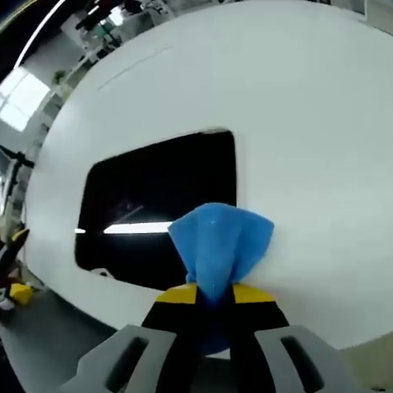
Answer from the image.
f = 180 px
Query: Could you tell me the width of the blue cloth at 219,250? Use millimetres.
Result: Just about 57 millimetres.
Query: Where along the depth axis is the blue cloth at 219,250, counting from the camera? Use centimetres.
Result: Maybe 9.9 centimetres.
